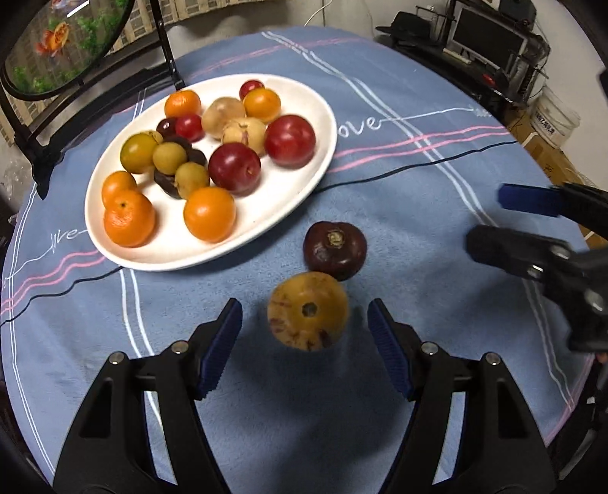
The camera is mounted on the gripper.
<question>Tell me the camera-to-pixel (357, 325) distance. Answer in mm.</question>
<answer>137 millimetres.</answer>
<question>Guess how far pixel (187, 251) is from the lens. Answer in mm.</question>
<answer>149 millimetres.</answer>
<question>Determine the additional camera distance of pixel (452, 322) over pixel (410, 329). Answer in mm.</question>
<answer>45 millimetres.</answer>
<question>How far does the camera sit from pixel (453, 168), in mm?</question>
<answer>191 millimetres.</answer>
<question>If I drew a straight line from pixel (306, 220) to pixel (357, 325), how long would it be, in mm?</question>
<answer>81 millimetres.</answer>
